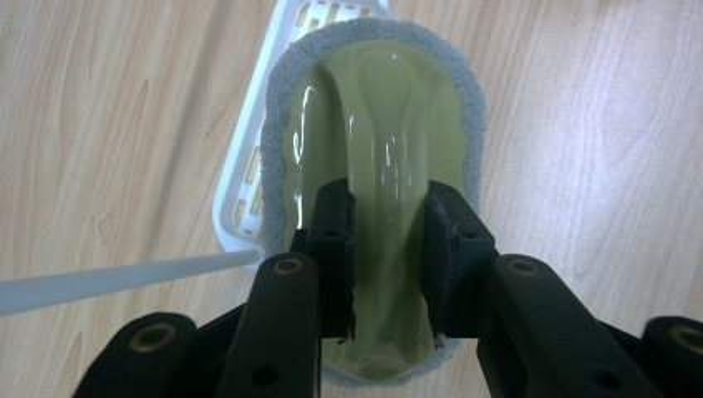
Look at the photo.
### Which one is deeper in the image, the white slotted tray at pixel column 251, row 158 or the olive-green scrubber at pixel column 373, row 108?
The white slotted tray.

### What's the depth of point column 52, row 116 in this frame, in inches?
10.0 inches.

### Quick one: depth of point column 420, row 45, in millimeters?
116 millimeters.

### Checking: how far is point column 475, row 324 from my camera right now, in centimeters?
8.2 centimeters.

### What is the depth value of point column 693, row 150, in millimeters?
170 millimeters.

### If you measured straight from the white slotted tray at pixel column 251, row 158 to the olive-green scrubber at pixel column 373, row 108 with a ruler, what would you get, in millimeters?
125 millimeters.

